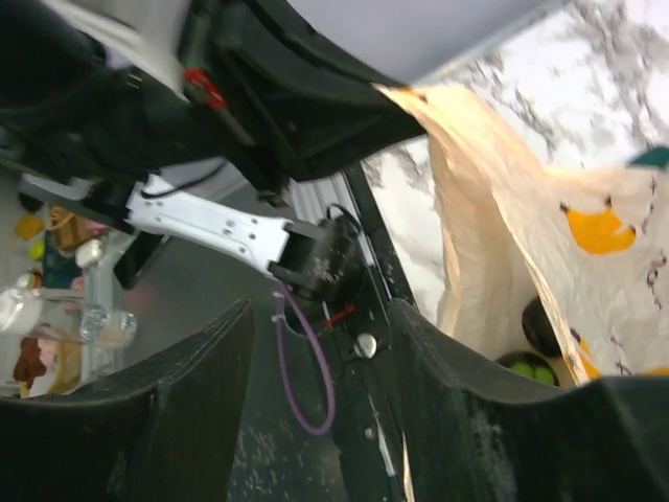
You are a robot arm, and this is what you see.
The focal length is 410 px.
Point (211, 397) sits 8.8 centimeters from the camera.
As the crow flies, point (211, 397) to point (291, 253) is 34.8 centimeters.
Point (620, 27) and point (344, 58) sit about 48.7 centimeters from each other.
A straight line from point (341, 418) to point (353, 201) would be 29.5 centimeters long.
